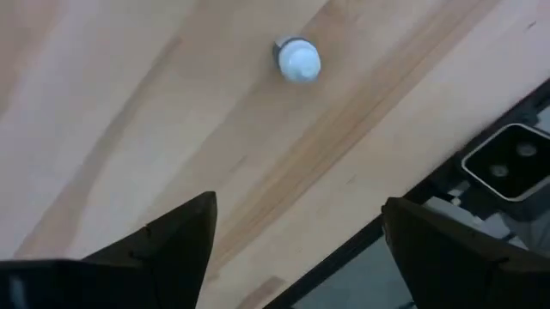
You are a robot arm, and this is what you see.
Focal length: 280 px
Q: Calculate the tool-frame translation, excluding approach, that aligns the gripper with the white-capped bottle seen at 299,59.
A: left by 0.001m, up by 0.054m
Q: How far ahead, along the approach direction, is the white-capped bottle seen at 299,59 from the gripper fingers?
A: 0.025m
